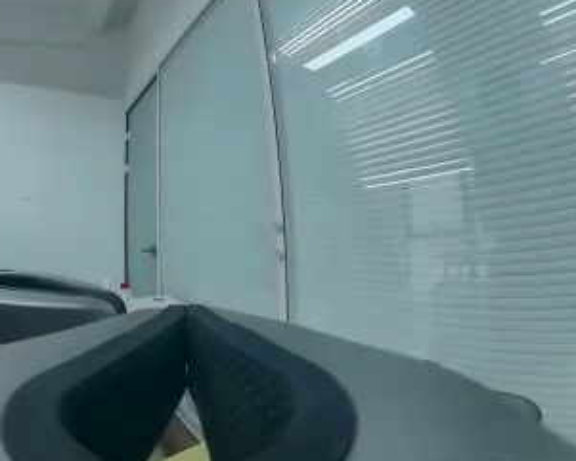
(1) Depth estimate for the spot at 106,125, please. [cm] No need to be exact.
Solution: 221cm
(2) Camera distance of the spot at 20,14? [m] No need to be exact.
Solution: 1.47m
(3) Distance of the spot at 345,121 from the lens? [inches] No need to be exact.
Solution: 32in
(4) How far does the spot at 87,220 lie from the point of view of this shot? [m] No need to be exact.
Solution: 2.16m
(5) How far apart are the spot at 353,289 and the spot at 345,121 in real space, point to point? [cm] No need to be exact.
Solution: 46cm
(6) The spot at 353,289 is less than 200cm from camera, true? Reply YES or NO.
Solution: YES
